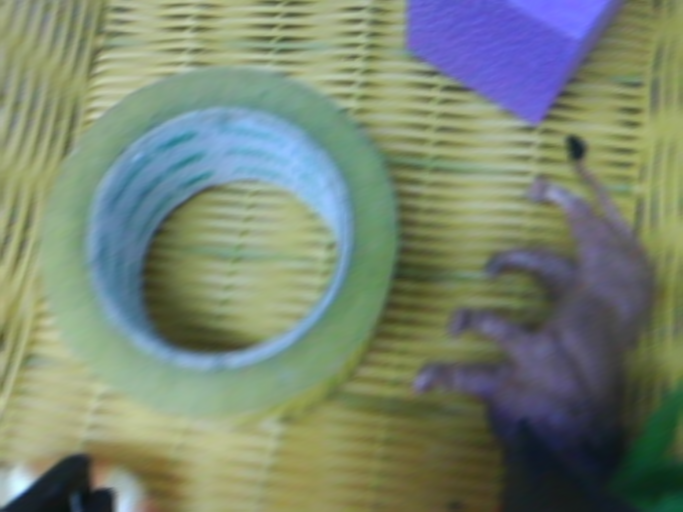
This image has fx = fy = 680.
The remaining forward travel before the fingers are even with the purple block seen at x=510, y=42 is 14.2cm.
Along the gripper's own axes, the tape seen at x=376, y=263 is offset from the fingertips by 2.2cm right, 1.4cm up and 9.8cm forward.
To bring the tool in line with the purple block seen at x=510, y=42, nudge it right.
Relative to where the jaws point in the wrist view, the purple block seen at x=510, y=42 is 7.6cm up.
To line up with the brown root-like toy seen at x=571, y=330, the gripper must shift right.
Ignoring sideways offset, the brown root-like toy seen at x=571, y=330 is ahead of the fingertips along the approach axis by 10.1cm.
